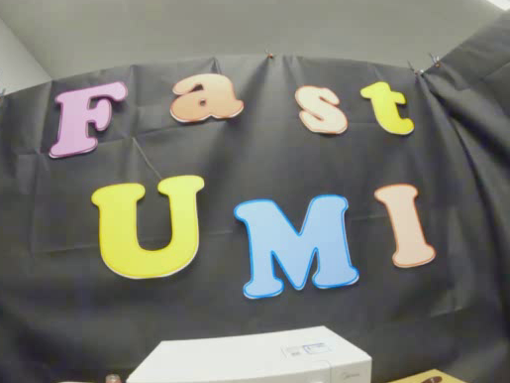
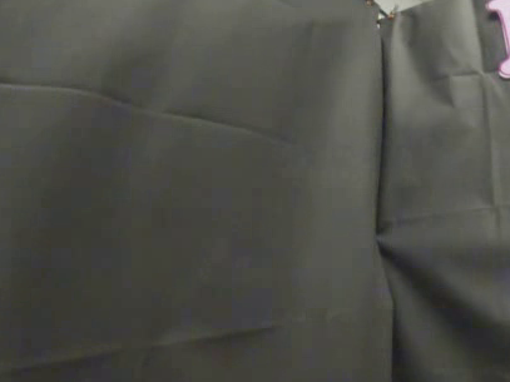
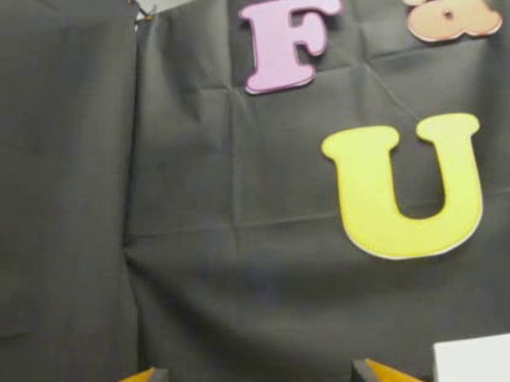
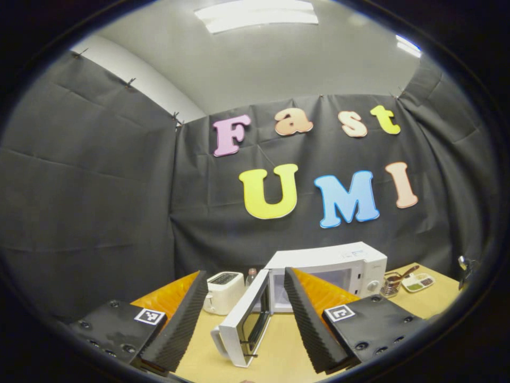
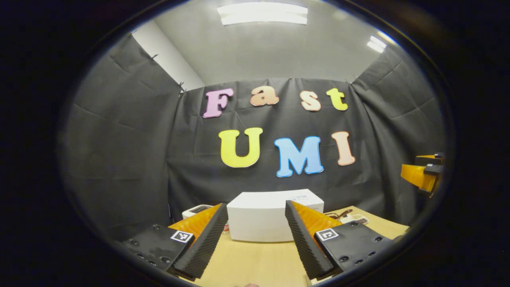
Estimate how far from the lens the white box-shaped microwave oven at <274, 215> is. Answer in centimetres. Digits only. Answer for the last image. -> 47.0
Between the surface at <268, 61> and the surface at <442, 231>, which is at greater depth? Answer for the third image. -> surface at <268, 61>
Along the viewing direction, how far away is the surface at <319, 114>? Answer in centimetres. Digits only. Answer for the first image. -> 120.2
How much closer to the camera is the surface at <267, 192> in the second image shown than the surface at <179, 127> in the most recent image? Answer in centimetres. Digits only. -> 28.2
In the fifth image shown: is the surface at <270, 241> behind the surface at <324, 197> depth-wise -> No
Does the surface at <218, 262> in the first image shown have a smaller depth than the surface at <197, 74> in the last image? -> Yes
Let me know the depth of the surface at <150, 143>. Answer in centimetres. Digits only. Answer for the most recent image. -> 77.7
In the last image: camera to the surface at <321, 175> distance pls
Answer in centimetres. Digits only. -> 85.5
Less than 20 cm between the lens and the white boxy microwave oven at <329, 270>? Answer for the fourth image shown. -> No
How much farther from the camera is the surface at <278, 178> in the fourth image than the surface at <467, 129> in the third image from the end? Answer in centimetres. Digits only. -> 20.1
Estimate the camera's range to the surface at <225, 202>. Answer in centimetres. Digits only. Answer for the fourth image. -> 100.9
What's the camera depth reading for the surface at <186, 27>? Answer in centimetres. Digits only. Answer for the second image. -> 78.3
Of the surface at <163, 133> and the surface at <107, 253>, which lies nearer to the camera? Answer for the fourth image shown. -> surface at <107, 253>
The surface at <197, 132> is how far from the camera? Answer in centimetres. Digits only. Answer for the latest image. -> 104.7
